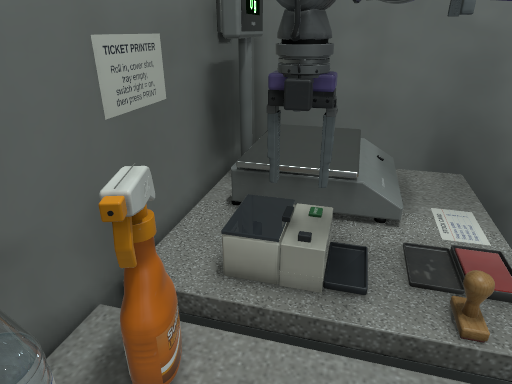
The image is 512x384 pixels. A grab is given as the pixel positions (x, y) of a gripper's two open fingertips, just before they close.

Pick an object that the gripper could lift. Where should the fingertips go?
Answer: [[450, 290], [498, 296]]

